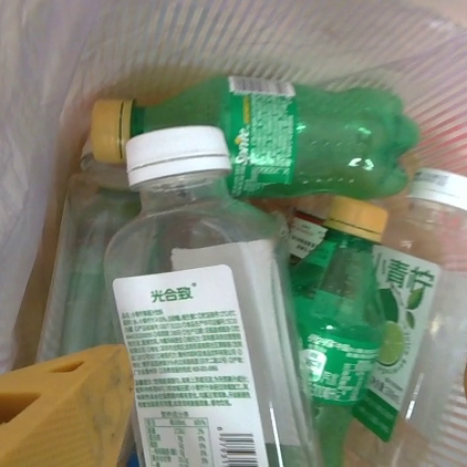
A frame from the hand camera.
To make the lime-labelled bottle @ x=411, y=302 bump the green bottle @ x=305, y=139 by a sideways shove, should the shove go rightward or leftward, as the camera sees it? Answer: Leftward
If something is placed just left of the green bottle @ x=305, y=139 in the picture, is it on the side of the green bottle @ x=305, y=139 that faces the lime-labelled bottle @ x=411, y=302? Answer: No
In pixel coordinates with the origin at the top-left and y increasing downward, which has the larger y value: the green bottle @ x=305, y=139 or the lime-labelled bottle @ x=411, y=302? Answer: The lime-labelled bottle
